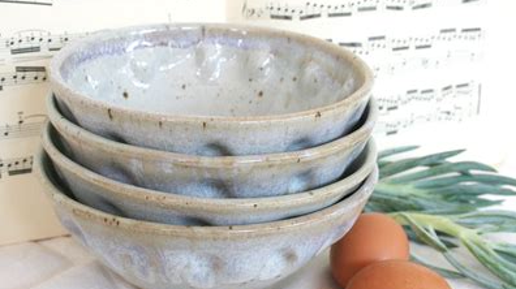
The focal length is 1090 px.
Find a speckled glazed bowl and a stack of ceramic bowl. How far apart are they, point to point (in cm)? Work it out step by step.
Speckled glazed bowl: at (202, 250), depth ≈ 50.6 cm
Stack of ceramic bowl: at (206, 155), depth ≈ 50.5 cm
Gap in the image plane ≈ 4.4 cm
Depth gap = 50.6 − 50.5 = 0.1 cm
Distance = √(gap in the image plane² + depth gap²) = √(4.4² + 0.1²) = 4.4 cm
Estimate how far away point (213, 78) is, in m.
0.64
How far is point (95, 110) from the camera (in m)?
0.51
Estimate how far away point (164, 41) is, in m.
0.63
